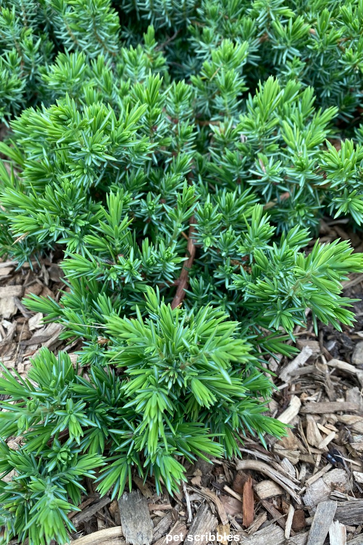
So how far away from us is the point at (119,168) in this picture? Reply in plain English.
From the viewpoint of this photo, the point at (119,168) is 52.5 cm away.

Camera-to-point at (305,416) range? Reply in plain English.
From the viewpoint of this photo, the point at (305,416) is 58.2 cm away.

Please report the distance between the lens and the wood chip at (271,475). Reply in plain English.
In camera coordinates, the wood chip at (271,475) has a depth of 53.9 cm.

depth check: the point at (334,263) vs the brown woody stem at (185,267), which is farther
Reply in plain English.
Comparing the point at (334,263) with the brown woody stem at (185,267), the object at greater depth is the brown woody stem at (185,267).

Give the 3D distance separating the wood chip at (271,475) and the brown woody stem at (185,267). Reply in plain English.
The distance of the wood chip at (271,475) from the brown woody stem at (185,267) is about 22.0 cm.

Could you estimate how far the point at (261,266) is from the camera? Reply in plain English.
The image puts the point at (261,266) at a depth of 49.7 cm.

